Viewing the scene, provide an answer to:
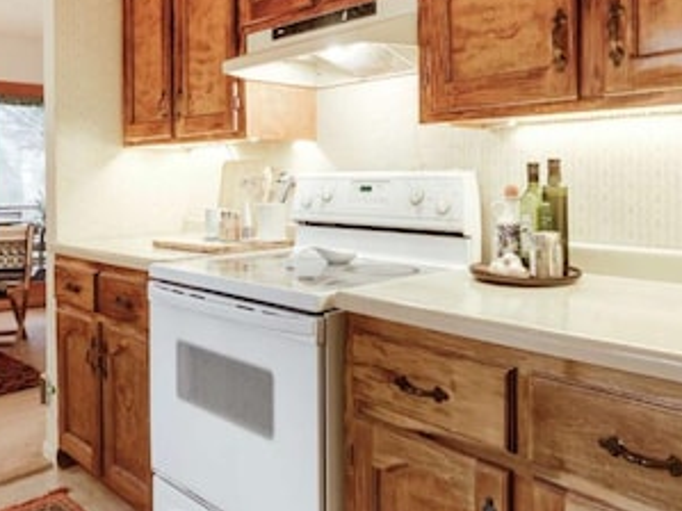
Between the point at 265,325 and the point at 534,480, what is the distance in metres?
0.67

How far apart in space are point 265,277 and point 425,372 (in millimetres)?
553

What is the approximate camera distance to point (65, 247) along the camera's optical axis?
2.61 meters

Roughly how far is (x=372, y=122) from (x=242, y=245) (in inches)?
25.5

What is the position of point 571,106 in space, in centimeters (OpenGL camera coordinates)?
(50, 33, -141)

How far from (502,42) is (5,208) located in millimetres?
5472

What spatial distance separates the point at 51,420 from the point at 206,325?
146 centimetres

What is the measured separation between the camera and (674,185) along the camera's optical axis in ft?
4.99

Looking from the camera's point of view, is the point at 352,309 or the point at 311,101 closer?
the point at 352,309

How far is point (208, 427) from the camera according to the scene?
1.75 m

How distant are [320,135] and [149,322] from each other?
891 millimetres

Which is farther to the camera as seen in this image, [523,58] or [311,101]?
[311,101]

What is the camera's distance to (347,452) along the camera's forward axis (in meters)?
1.47

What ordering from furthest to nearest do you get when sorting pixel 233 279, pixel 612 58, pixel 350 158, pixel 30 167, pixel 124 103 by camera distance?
pixel 30 167 > pixel 124 103 > pixel 350 158 > pixel 233 279 > pixel 612 58

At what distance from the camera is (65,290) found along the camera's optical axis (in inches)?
104

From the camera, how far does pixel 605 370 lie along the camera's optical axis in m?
1.03

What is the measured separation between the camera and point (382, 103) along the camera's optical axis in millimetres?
2184

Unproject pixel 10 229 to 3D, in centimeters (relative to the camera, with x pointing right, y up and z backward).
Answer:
(-231, 20, -480)

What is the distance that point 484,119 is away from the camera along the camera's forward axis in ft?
5.22

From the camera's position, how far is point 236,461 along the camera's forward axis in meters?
1.66

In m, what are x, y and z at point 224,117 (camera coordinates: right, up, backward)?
(-0.40, 0.49, -2.33)

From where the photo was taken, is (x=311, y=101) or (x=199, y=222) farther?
(x=199, y=222)

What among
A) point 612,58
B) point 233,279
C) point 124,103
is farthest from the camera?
point 124,103
